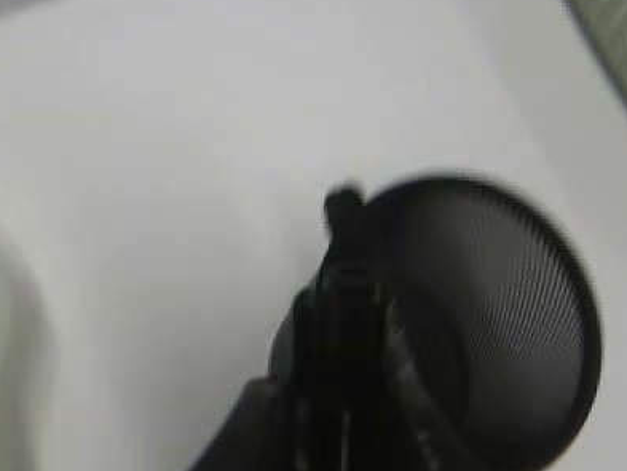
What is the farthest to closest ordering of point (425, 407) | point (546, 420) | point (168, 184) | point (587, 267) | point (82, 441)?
point (587, 267) > point (168, 184) > point (82, 441) > point (546, 420) > point (425, 407)

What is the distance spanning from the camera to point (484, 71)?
0.360 meters

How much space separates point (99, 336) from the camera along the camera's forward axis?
0.957ft

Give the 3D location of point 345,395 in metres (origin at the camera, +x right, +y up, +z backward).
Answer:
(0.004, -0.022, -0.107)

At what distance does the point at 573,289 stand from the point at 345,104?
0.150 meters

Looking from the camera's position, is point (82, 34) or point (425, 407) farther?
point (82, 34)

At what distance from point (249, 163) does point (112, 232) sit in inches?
2.44

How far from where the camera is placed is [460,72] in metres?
0.358

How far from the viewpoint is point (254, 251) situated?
31.3 centimetres

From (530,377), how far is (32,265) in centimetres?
18.3

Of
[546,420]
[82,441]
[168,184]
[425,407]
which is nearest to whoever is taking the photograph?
[425,407]

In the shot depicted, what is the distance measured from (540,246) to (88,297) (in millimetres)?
165

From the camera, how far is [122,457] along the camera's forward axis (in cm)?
28.0

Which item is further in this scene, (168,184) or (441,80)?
(441,80)

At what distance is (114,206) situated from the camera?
307 mm

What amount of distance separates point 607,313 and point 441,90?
0.121 metres

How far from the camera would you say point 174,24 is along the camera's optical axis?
0.337 metres

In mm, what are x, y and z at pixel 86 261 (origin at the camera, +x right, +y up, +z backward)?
(-86, -10, -299)

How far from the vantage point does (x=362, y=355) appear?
105mm

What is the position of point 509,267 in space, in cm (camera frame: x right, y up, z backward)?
(5.7, -0.9, -22.9)

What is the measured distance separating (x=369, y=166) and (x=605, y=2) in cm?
12.0

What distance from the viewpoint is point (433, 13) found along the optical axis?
365 mm

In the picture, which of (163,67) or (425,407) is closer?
(425,407)
